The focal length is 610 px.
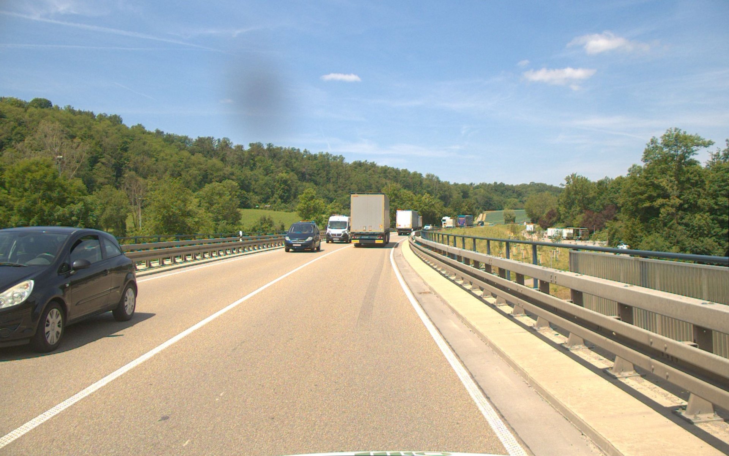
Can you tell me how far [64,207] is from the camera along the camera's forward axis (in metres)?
50.0

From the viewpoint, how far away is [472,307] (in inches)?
424

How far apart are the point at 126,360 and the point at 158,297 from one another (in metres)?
6.21

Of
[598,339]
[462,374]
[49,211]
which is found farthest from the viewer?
[49,211]

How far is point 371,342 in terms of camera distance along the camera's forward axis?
8.08 m

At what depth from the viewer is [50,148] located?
7038cm

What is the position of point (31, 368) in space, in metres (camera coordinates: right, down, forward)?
(-3.52, 1.43, 6.37)

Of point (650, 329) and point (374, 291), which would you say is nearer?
point (650, 329)

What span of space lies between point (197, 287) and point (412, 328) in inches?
301

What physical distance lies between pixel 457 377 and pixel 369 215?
38.9 metres

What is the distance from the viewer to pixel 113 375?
20.1 feet

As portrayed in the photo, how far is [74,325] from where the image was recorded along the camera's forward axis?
8.20 metres

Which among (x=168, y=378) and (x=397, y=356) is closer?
(x=168, y=378)

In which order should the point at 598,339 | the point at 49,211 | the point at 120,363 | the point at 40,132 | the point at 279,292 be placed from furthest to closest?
the point at 40,132, the point at 49,211, the point at 279,292, the point at 120,363, the point at 598,339

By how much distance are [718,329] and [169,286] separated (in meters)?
13.3

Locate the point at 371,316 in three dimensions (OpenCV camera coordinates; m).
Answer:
(0.01, 1.48, 10.29)

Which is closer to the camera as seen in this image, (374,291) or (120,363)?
(120,363)

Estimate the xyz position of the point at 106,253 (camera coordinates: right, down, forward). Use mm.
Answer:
(-4314, 454, 10003)

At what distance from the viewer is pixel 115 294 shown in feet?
30.6

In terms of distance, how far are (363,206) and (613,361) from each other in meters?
39.2

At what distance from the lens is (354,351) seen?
749cm

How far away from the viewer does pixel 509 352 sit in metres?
7.19

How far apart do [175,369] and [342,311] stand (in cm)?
498
